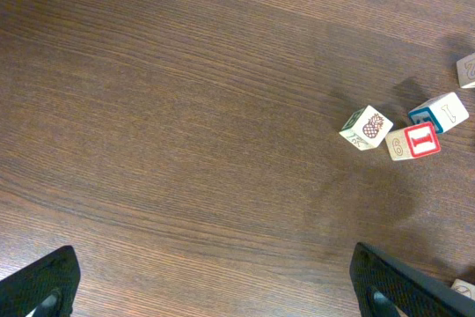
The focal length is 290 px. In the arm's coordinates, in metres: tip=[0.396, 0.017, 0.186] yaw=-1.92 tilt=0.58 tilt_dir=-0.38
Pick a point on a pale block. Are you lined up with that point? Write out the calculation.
Pale block: at (442, 111)
Going straight down, the gripper lands at: (211, 215)
Error right in the image ~ 0.224 m
Error up in the image ~ 0.105 m
Image right, in the arm's axes = (cos(yaw), sin(yaw)) = (cos(-1.92), sin(-1.92)) = (-0.342, -0.940)
Image up, in the arm's axes = (-sin(yaw), cos(yaw)) = (0.940, -0.342)
Move = error right * image right + error up * image up = 0.224 * (-0.342, -0.940) + 0.105 * (0.940, -0.342) = (0.022, -0.246) m
New position = tip + move = (0.396, 0.017) + (0.022, -0.246) = (0.418, -0.229) m
Distance to move = sqrt(0.022**2 + (-0.246)**2) = 0.247 m
Lined up (within 0.02 m)? 0.247 >= 0.02, so no
